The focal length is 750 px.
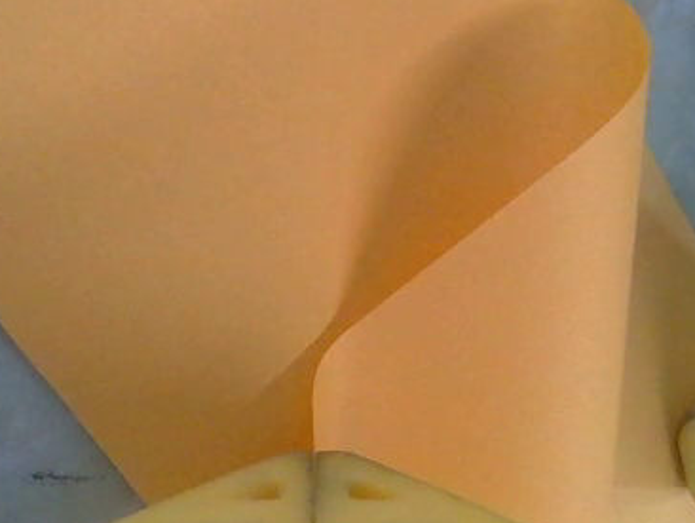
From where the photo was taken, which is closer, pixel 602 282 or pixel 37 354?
pixel 37 354

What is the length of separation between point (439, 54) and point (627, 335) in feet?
0.188

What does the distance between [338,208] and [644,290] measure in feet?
0.200

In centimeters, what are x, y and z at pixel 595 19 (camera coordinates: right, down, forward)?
(4.2, -4.1, 12.5)

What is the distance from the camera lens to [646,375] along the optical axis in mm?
131

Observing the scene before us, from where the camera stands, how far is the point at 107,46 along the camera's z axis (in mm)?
87

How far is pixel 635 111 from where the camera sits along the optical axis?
0.128 metres

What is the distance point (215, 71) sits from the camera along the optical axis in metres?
0.093

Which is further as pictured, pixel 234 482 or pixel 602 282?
pixel 602 282

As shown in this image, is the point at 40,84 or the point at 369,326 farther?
the point at 369,326

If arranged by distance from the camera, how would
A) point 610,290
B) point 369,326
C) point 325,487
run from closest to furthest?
point 325,487
point 369,326
point 610,290

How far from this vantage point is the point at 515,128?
0.379 feet

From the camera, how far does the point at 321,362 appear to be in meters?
0.100

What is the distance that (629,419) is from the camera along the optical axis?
128 millimetres

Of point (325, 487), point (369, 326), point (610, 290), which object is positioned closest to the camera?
point (325, 487)

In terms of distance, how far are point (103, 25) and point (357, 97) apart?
3.5 centimetres

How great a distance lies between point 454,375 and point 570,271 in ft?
0.087

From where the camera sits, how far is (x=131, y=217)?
0.088 meters

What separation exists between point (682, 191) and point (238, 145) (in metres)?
0.085

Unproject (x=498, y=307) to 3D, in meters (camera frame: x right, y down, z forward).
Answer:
(0.022, 0.007, 0.113)

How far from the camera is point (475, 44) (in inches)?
4.43

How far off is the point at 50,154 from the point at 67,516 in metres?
0.041

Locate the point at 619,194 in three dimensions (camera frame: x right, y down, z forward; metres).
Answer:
(0.045, -0.011, 0.125)
